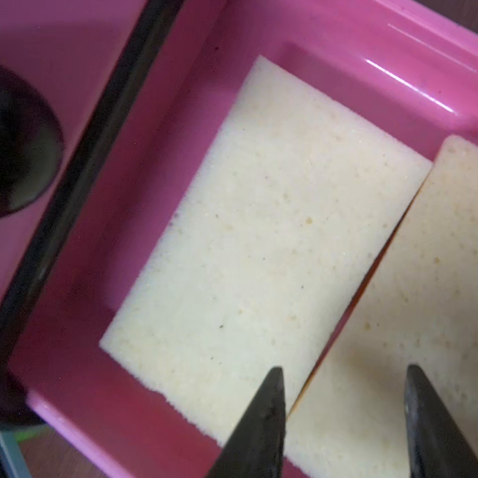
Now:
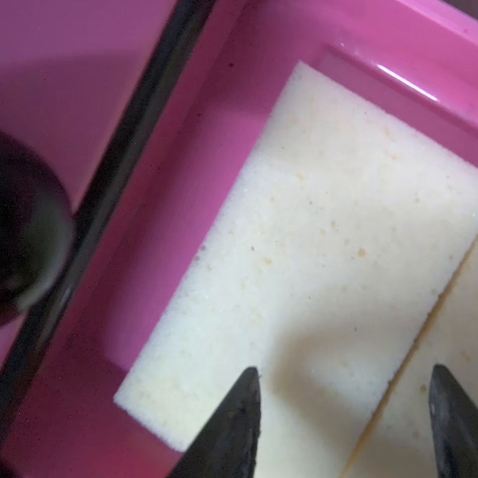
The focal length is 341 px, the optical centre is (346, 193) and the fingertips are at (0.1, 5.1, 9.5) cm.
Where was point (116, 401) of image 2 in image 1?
[101, 346]
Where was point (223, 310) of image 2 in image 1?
[191, 269]
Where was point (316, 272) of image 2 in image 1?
[270, 237]
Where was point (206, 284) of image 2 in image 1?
[178, 246]
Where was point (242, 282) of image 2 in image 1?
[208, 245]
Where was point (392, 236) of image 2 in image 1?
[335, 207]
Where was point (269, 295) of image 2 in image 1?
[230, 256]
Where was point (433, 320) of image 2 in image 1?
[369, 279]
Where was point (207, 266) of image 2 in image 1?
[179, 230]
